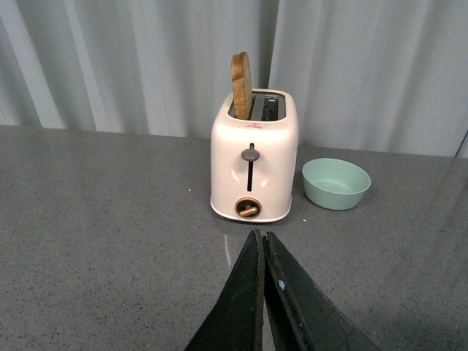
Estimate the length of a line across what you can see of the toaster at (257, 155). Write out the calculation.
Physical span ≈ 12.1 cm
Edge pixels: (210, 155), (295, 155)
Apparent span = 295 - 210 = 85 px
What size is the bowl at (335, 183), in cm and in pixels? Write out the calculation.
Physical span ≈ 11.2 cm
Edge pixels: (303, 180), (368, 188)
Apparent span = √((368 - 303)² + (188 - 180)²) = 65 px
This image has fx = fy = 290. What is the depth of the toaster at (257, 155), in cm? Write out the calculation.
Distance = focal length × physical span / apparent span = 290 × 12.1 / 85 = 41.3 cm
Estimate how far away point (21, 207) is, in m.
0.501
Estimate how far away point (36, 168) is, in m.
0.620
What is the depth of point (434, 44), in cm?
58.3
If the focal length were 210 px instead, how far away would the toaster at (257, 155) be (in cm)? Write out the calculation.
Distance = focal length × physical span / apparent span = 210 × 12.1 / 85 = 29.9 cm
